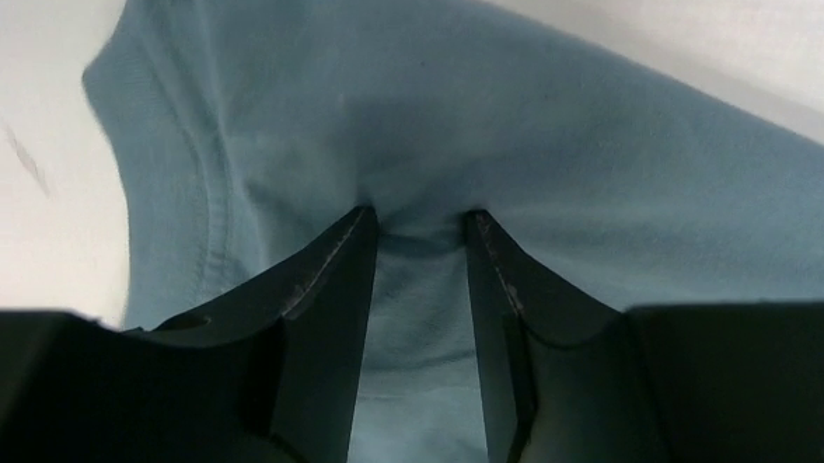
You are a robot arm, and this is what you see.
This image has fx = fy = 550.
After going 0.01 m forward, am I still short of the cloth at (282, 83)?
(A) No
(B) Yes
B
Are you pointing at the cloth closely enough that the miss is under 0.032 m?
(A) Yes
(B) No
B
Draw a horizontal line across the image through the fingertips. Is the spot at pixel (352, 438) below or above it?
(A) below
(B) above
A
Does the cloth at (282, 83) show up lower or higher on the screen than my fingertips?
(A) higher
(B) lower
A
